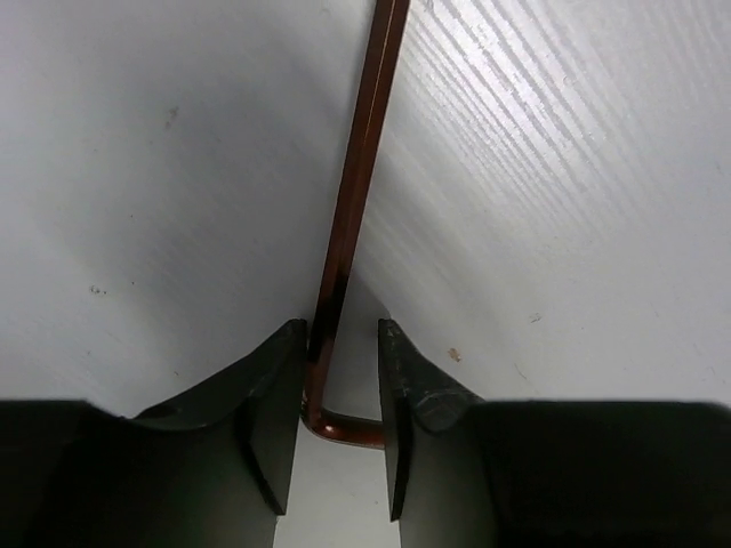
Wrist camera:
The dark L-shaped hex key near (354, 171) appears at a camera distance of 4.9 inches.
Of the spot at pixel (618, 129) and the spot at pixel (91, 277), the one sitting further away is the spot at pixel (91, 277).
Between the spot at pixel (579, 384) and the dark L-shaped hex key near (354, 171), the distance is 4.4 inches.
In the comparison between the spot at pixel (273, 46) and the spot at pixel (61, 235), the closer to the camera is the spot at pixel (273, 46).
